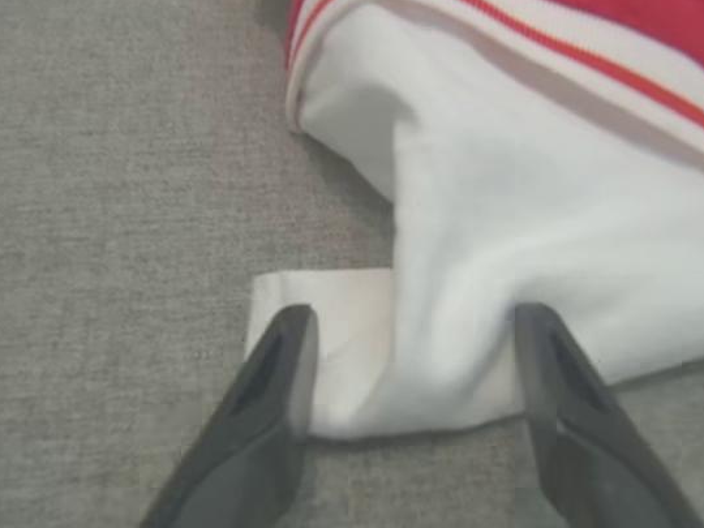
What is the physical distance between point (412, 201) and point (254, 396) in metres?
0.040

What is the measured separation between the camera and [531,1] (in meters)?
0.117

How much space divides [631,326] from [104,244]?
0.325 ft

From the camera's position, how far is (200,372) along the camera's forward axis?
0.113 meters

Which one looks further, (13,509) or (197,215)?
(197,215)

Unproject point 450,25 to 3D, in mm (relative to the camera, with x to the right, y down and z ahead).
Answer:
(18, -43, 112)

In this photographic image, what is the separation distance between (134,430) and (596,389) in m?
0.073

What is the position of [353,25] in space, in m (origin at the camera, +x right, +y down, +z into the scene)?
(0.001, -0.042, 0.113)

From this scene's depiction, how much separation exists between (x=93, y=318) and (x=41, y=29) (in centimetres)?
9.1

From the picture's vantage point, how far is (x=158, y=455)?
0.106m

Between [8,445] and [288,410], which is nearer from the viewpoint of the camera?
[288,410]

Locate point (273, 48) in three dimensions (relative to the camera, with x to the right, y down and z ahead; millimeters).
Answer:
(-19, -55, 166)

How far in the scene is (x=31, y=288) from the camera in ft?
0.402

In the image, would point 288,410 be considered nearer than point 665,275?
Yes

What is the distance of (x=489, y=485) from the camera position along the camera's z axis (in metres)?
0.105

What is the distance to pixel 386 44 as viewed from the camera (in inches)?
4.36

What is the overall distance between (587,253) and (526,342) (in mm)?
23

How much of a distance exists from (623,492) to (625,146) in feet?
0.242

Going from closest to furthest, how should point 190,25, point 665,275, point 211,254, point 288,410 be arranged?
point 288,410
point 665,275
point 211,254
point 190,25

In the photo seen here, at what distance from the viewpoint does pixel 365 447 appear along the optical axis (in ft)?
0.352

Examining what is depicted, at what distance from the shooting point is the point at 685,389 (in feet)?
0.375

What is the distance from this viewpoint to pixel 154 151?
0.470 ft

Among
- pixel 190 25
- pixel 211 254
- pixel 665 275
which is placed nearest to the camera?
pixel 665 275
